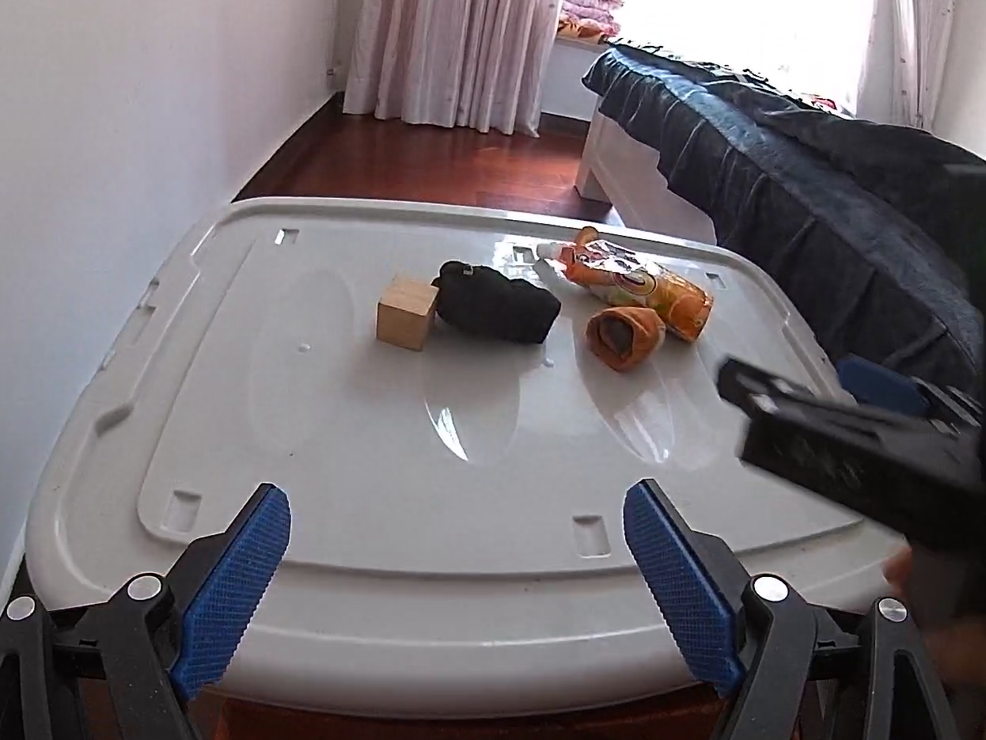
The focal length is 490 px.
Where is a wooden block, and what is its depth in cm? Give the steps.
Pixel: (407, 323)
Edge pixels: (394, 345), (415, 278)
Size in pixels = sqrt((415 - 394)^2 + (345 - 278)^2) = 70 px
Physical size: about 5.0 cm
Depth = focal length * physical size / size in pixels = 490 * 5.0 / 70 = 35.0 cm
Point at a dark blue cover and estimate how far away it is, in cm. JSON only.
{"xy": [813, 199], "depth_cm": 44.9}
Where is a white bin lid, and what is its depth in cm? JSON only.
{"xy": [377, 468], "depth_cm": 26.8}
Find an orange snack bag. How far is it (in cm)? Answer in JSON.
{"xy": [646, 286], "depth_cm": 38.4}
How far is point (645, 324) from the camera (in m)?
0.347
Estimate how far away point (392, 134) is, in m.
1.732
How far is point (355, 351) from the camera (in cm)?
33.5
